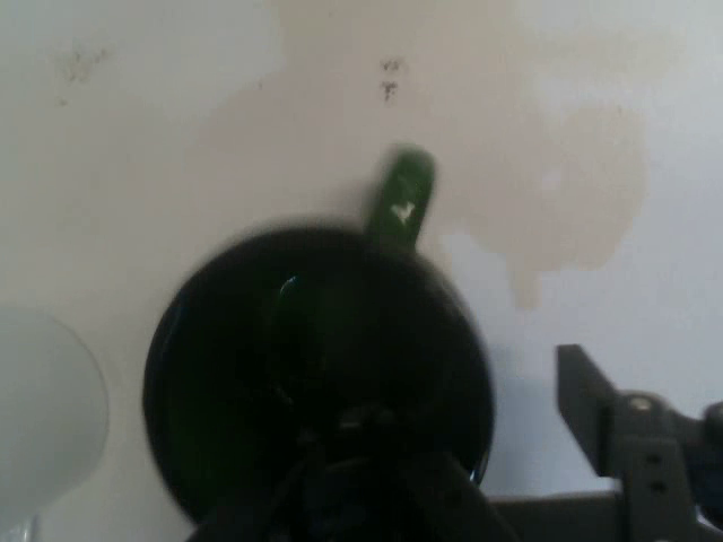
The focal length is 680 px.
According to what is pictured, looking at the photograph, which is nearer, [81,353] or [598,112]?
[598,112]

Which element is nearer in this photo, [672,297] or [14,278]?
[672,297]

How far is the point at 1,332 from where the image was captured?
0.289m

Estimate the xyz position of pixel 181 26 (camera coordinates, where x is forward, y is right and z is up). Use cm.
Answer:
(26.9, -7.1, 9.5)

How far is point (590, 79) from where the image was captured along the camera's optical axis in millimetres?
251

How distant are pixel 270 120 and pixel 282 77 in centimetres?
1.7

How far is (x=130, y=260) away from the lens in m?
0.281

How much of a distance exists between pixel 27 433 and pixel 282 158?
0.159 m

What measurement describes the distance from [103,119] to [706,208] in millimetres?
234

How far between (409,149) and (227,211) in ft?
0.251

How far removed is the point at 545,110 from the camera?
25.4 cm

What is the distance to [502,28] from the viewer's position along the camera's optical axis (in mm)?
253

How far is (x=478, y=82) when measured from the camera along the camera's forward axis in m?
0.256

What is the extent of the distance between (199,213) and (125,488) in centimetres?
12.1

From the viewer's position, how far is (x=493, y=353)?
0.266 meters

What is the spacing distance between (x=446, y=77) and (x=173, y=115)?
109 mm

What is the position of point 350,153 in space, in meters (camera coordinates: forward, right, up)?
(0.266, -0.004, 0.046)

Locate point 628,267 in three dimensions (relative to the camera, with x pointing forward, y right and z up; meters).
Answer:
(0.256, 0.099, 0.001)

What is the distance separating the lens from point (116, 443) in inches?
11.39

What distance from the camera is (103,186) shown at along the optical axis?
280 mm
